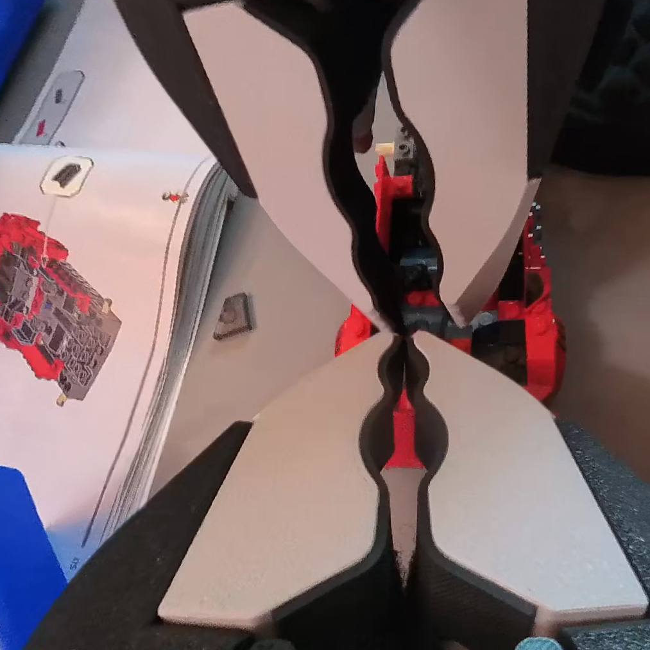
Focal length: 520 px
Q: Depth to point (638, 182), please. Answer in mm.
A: 184 mm
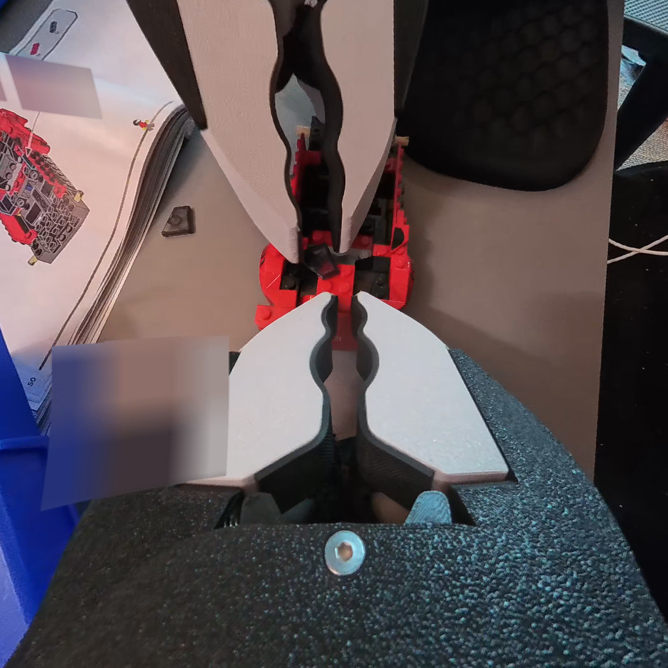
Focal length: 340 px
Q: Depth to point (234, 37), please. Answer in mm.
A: 96 mm
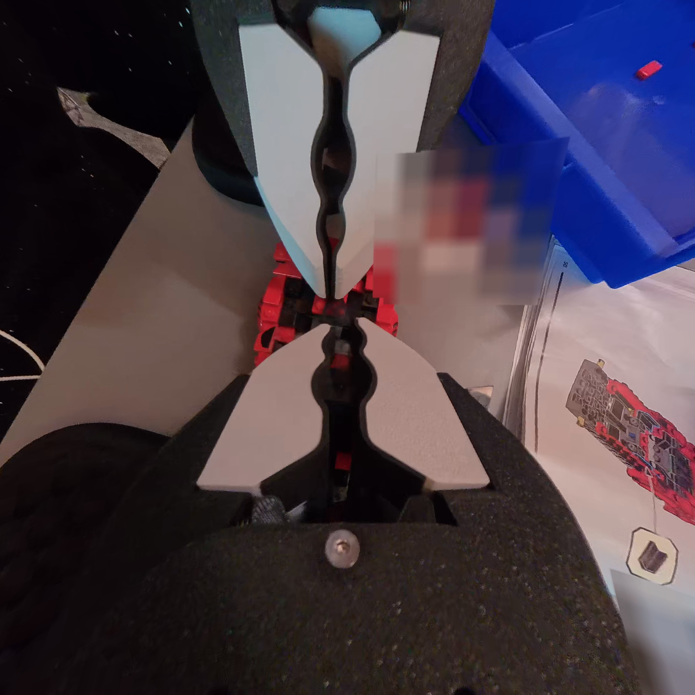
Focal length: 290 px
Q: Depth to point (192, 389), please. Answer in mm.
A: 163 mm
